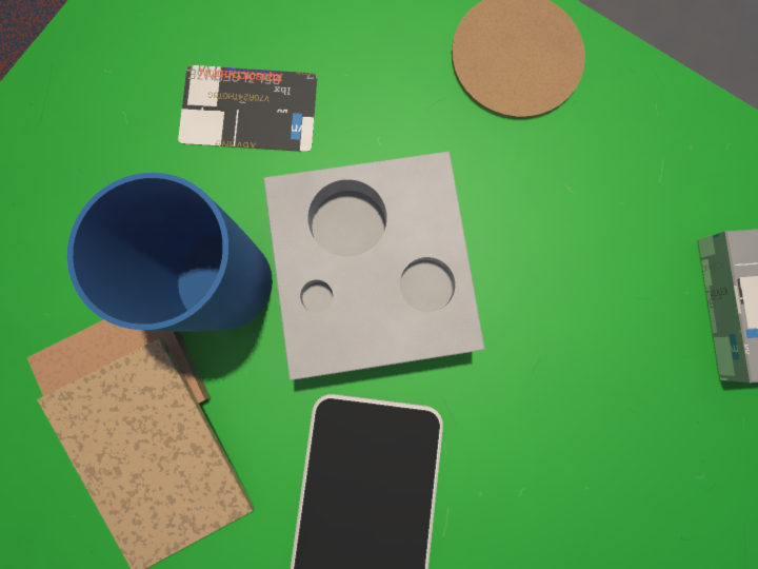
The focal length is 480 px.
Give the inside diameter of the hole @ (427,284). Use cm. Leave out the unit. 3.1
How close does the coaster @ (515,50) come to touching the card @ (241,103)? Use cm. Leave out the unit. 9.0
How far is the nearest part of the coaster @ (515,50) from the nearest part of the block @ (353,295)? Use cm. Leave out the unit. 5.2
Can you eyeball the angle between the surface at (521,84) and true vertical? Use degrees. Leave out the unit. 90
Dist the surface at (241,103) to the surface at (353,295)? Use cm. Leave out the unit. 15.3
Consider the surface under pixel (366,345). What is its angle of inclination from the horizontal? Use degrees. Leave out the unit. 0
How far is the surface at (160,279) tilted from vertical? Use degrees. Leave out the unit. 3
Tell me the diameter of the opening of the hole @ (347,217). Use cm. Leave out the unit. 4.5
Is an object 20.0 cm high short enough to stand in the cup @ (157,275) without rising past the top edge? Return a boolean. False
